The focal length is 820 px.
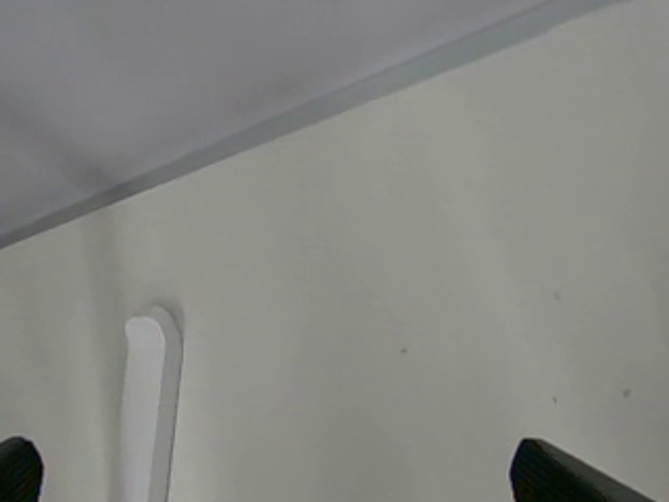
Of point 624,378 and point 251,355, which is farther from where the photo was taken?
point 251,355

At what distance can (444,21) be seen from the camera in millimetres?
544

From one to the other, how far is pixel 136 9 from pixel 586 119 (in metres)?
0.268

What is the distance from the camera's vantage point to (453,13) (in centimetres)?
53.9

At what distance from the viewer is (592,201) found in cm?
47.9

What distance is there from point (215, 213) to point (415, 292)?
15.7 centimetres

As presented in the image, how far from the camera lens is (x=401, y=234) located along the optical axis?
1.672 feet

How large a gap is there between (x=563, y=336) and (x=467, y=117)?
15.6 cm

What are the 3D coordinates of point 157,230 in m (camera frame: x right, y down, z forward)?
(-0.125, -0.014, 0.574)

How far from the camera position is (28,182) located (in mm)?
581

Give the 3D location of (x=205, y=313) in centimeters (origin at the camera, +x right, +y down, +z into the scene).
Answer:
(-8.5, 4.1, 53.3)

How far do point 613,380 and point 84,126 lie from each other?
14.41 inches

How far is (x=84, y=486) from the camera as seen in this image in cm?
51.1

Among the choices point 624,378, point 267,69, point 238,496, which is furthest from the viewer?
point 267,69

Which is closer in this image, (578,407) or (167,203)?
(578,407)

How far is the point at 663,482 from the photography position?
0.405m

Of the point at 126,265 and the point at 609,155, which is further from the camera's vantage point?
the point at 126,265

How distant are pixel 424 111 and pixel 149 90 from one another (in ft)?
0.579

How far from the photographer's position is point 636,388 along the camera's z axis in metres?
0.428

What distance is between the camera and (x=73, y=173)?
58.7 centimetres

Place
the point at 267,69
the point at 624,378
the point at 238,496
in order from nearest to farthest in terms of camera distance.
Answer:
the point at 624,378 < the point at 238,496 < the point at 267,69

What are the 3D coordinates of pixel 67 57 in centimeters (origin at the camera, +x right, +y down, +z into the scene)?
(-15.9, -11.4, 49.1)

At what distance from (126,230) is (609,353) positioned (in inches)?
13.22
